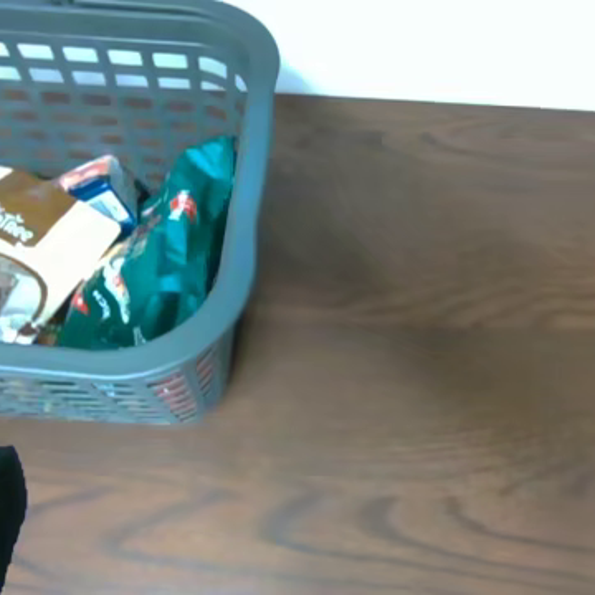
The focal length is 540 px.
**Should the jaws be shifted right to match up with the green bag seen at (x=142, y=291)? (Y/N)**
N

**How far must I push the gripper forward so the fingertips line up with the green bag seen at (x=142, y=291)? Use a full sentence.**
The forward distance from the fingertips along the approach axis to the green bag seen at (x=142, y=291) is 28.0 centimetres.

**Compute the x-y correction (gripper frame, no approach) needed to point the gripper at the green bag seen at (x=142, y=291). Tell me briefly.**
Shift 13.3 centimetres to the left and 8.7 centimetres down.

